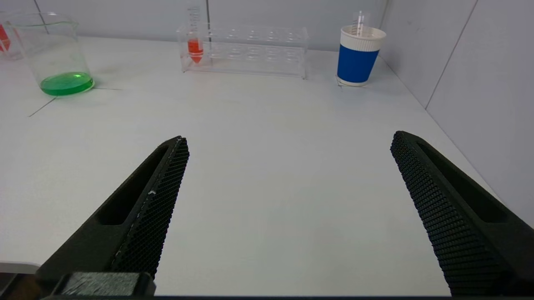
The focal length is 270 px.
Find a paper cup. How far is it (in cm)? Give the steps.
Location: (358, 47)
Opposite edges: (358, 86), (363, 36)
Apparent size = sqrt((363 - 358)**2 + (86 - 36)**2) = 50 px
Physical size ~ 8.8 cm
Distance from the camera = focal length * physical size / apparent size = 270 * 8.8 / 50 = 47.5 cm
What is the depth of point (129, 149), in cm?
33.1
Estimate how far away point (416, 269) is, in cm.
22.7
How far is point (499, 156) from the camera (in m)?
0.305
